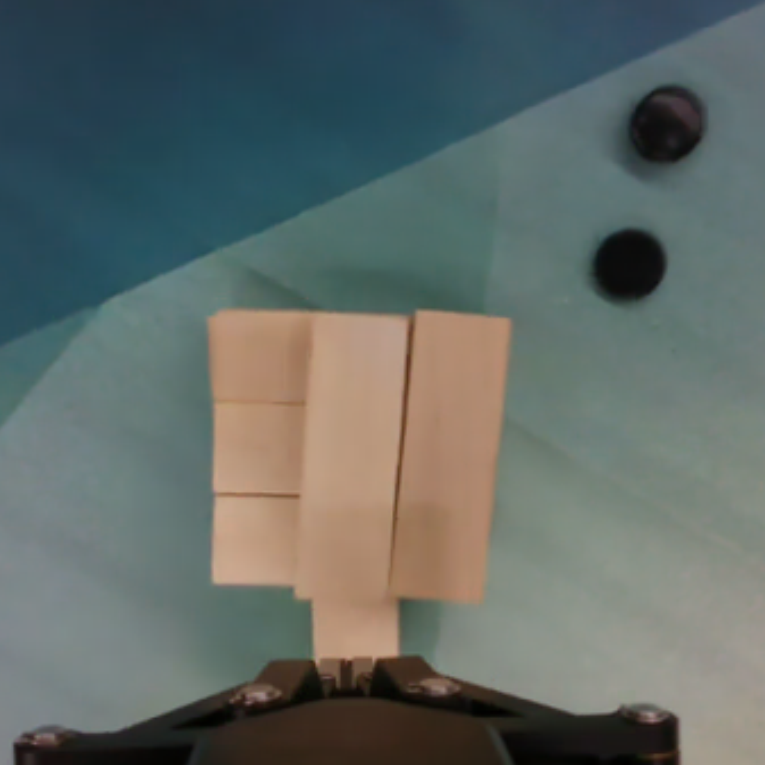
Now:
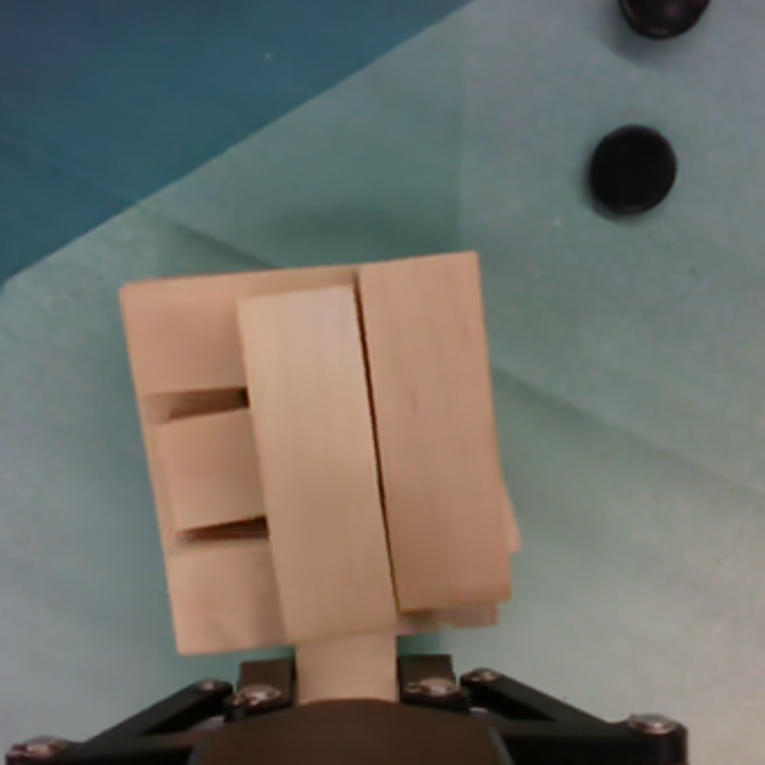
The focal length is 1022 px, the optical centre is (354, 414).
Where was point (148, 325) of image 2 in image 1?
[232, 347]
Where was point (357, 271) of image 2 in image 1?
[413, 312]
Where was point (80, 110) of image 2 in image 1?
[182, 167]
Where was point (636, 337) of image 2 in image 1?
[622, 401]
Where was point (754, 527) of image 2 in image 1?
[708, 572]
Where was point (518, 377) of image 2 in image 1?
[518, 421]
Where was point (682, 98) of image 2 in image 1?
[674, 210]
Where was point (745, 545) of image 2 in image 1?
[699, 587]
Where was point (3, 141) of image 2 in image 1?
[114, 187]
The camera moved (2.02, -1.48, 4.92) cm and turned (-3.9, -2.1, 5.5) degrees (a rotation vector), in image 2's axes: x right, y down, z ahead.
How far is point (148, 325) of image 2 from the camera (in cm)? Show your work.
Match in image 1: (232, 347)
Lens distortion: small
With the camera's turn undone = (232, 347) rotated by (3.9, 2.1, -5.5) degrees = (260, 287)
Shift in x = 260 - 148 = 112 px
Pixels from centre = 260 - 354 = -94 px
Depth = (focal length * move right - pixels from centre * move ahead) / shift = (1022 * 2.02 - (-94) * 4.92) / 112 = (2064.44 - (-462.48)) / 112 = 2526.92 / 112 = 22.6 cm
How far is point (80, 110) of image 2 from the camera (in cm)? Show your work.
Match in image 1: (182, 167)
Lens distortion: small
With the camera's turn undone = (182, 167) rotated by (3.9, 2.1, -5.5) degrees = (191, 110)
Shift in x = 191 - 80 = 111 px
Pixels from centre = 191 - 354 = -163 px
Depth = (focal length * move right - pixels from centre * move ahead) / shift = (1022 * 2.02 - (-163) * 4.92) / 111 = (2064.44 - (-801.96)) / 111 = 2866.4 / 111 = 25.8 cm
